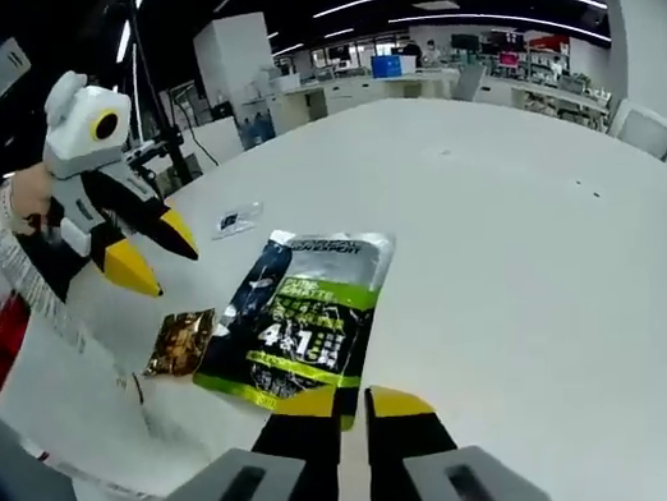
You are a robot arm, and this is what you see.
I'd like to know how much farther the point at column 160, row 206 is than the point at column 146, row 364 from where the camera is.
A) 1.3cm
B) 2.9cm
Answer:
B
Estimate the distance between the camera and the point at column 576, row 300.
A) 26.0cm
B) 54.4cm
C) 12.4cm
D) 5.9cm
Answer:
C
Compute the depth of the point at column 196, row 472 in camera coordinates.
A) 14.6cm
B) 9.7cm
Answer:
B
